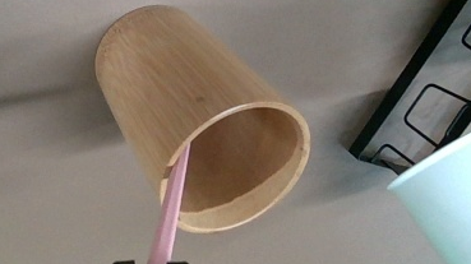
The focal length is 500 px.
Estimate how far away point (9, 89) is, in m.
0.312
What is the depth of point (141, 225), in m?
0.422
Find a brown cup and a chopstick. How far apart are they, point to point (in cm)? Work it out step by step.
Brown cup: pixel (201, 119), depth ≈ 22.6 cm
Chopstick: pixel (166, 234), depth ≈ 17.3 cm
Difference across the image ≈ 4.1 cm
Depth difference = 22.6 - 17.3 = 5.3 cm
Total distance = √(difference across the image² + depth difference²) = √(4.1² + 5.3²) = 6.7 cm
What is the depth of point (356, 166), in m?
0.502
